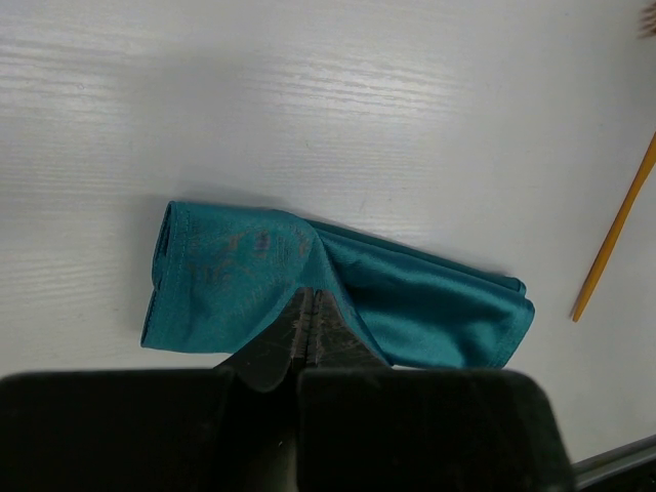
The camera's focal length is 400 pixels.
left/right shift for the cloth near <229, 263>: Left 43mm.
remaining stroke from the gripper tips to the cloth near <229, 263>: 36mm.
